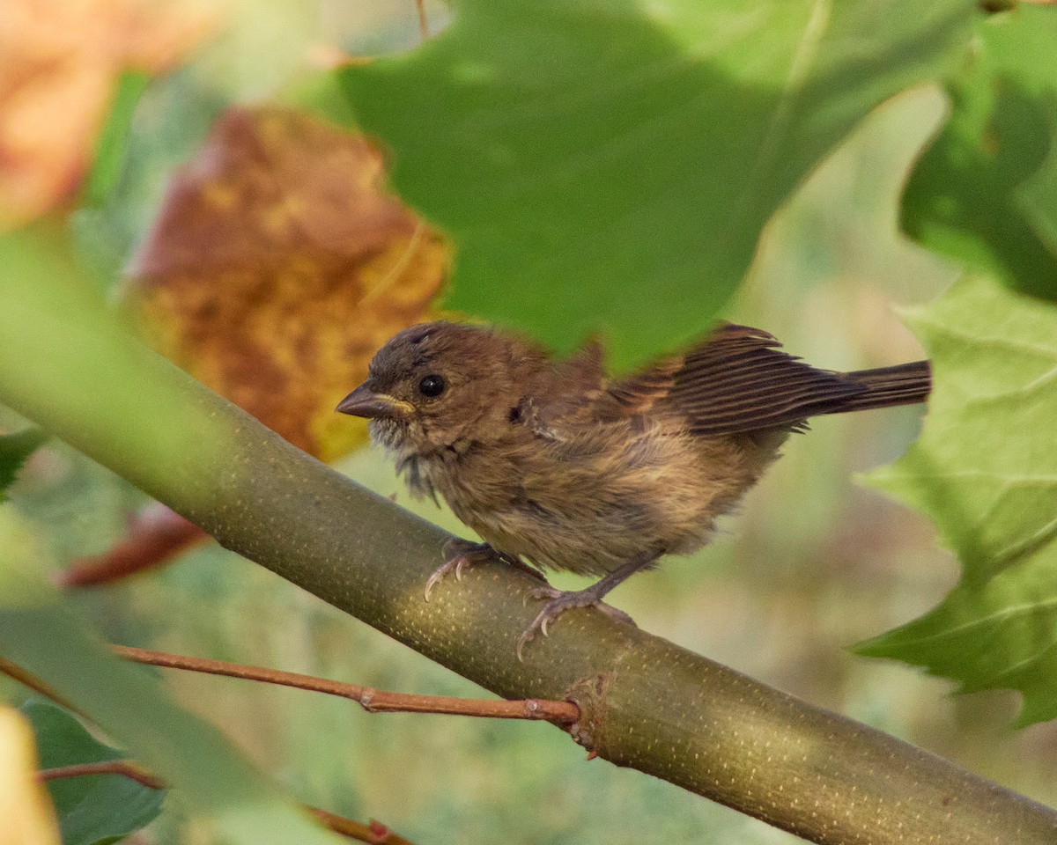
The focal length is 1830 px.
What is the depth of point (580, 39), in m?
0.231
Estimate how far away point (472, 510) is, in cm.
45.1
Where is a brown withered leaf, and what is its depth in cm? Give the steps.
Pixel: (285, 270)
Opposite edges: (273, 109), (298, 444)
Apparent size = √((298 − 273)² + (444 − 109)²) = 336 px
Physical size ≈ 6.9 cm
Depth = focal length × physical size ÷ apparent size = 1830 × 6.9 ÷ 336 = 37.6 cm
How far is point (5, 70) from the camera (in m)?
0.208
